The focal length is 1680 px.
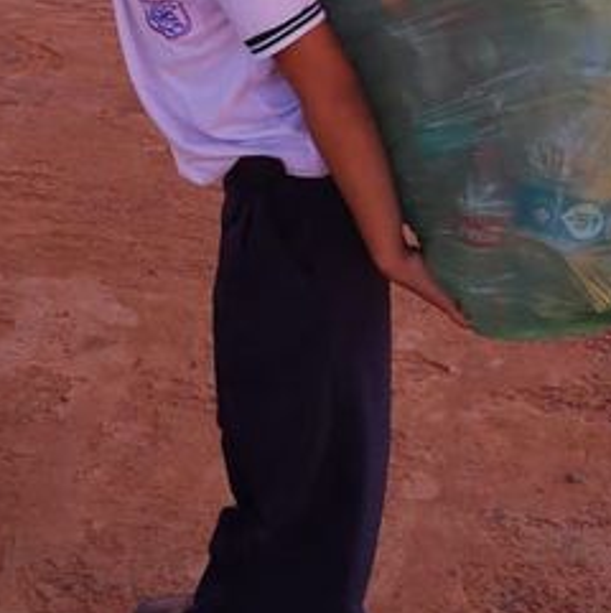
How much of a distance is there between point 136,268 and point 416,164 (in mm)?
1527

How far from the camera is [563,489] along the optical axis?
8.47 ft

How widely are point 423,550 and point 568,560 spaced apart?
0.20 metres

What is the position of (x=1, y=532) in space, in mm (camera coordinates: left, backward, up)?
(432, -2403, -321)

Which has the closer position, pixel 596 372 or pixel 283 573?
pixel 283 573

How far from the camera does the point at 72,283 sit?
3.08m

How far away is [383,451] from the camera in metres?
1.87

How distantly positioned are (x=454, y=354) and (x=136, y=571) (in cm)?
83

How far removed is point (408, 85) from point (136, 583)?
37.7 inches

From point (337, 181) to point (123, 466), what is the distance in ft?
3.28

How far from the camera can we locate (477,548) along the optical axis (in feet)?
7.99

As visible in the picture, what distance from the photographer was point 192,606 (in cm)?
218

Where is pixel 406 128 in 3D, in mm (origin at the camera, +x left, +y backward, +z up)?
(-101, -1681, 179)

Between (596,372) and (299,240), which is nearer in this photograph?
(299,240)

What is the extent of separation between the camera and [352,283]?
1.78 metres

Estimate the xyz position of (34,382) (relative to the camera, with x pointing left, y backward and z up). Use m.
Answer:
(0.45, -2.77, -0.13)

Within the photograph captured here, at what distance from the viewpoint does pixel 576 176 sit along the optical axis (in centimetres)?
163

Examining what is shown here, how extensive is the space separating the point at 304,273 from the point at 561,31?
370 mm

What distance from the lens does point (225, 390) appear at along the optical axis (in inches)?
72.5

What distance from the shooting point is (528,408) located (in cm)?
280
